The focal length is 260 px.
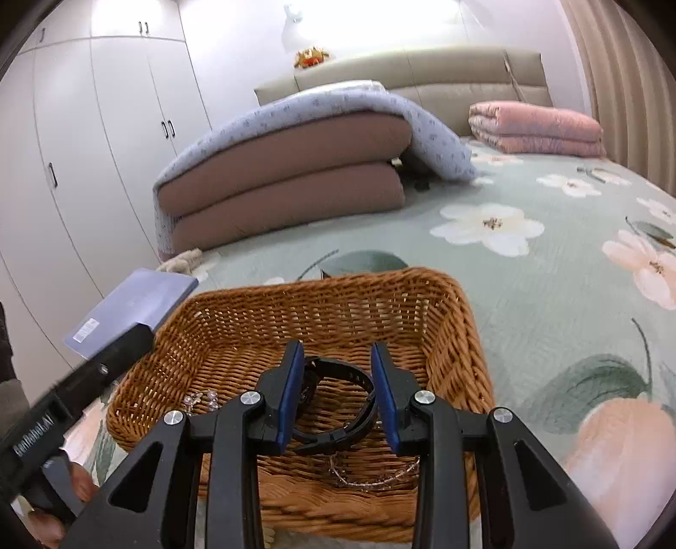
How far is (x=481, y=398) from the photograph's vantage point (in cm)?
10.6

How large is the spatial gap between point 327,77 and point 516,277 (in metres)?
1.532

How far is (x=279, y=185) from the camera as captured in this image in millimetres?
529

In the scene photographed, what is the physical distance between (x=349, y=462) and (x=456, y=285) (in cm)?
14.7

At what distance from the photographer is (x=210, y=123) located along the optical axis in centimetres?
162.1

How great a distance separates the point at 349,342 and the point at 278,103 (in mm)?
497

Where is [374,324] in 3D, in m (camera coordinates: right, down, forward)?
(0.032, 0.042, 0.222)

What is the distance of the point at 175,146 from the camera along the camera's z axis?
1.306 meters

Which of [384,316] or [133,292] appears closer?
[384,316]

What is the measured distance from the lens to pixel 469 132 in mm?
1216

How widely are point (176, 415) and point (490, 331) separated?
240mm

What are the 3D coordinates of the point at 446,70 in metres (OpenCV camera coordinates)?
(0.620, -1.174, 1.068)

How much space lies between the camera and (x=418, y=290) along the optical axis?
203mm

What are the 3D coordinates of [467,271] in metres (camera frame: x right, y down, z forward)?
(0.155, -0.004, 0.288)

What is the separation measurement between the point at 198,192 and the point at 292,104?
29.5cm

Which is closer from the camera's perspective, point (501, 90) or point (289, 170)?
point (289, 170)

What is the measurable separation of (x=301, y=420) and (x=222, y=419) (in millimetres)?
125

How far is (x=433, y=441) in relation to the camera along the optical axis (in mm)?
57

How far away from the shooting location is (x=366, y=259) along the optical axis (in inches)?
14.61

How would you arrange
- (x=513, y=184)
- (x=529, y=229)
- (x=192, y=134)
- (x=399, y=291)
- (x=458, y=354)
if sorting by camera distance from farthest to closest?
(x=192, y=134)
(x=513, y=184)
(x=529, y=229)
(x=399, y=291)
(x=458, y=354)

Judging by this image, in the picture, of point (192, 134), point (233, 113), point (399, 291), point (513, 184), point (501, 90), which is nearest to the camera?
point (399, 291)

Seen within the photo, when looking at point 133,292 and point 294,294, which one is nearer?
point 294,294

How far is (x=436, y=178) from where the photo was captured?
0.652 metres
